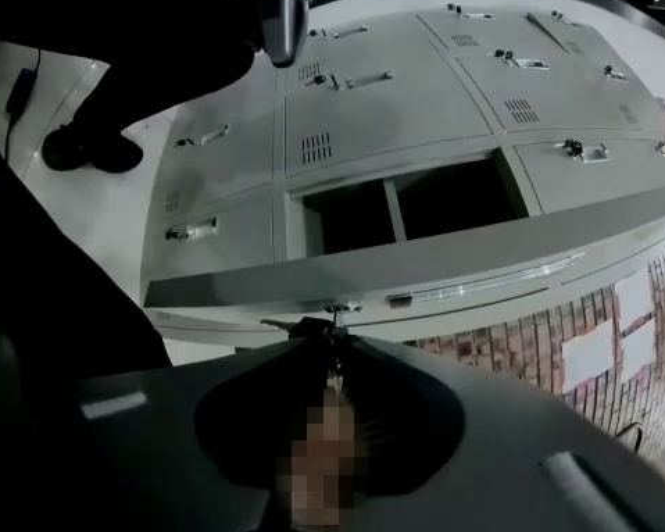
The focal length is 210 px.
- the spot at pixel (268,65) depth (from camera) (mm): 476
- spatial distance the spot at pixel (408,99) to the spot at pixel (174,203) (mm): 653
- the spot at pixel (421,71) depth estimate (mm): 347
